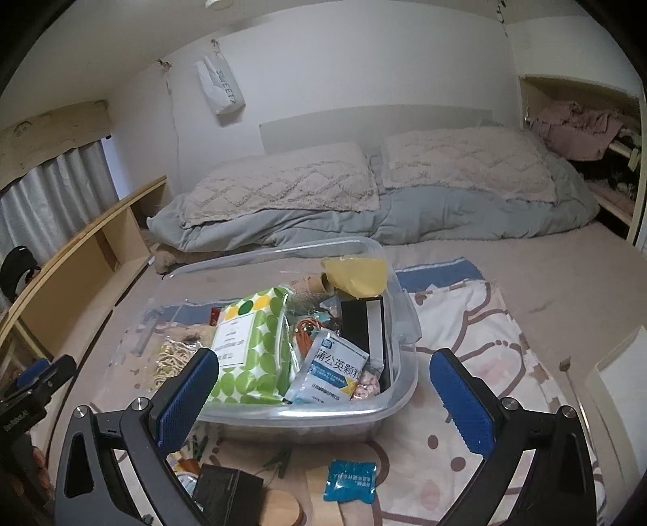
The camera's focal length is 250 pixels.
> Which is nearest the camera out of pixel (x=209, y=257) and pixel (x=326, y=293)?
pixel (x=326, y=293)
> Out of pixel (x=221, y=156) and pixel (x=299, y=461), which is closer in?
pixel (x=299, y=461)
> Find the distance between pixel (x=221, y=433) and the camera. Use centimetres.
30
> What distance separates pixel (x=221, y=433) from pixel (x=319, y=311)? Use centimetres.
24
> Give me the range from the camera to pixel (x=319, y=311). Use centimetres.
30
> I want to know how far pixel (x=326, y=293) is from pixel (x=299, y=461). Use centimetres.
24
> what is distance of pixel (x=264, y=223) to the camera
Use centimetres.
67
